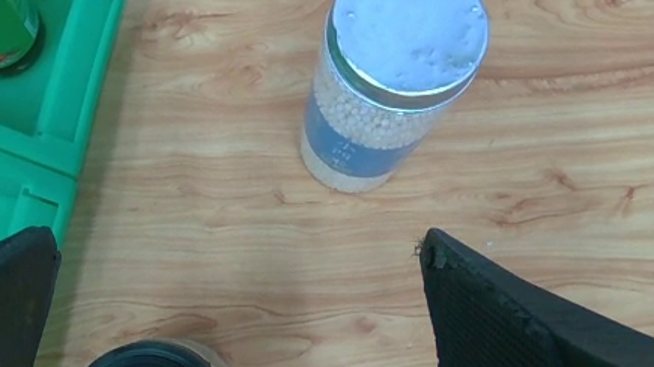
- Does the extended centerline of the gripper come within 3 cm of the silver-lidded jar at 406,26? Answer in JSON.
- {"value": false}
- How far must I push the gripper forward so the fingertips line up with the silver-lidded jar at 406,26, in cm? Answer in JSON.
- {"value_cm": 10.3}
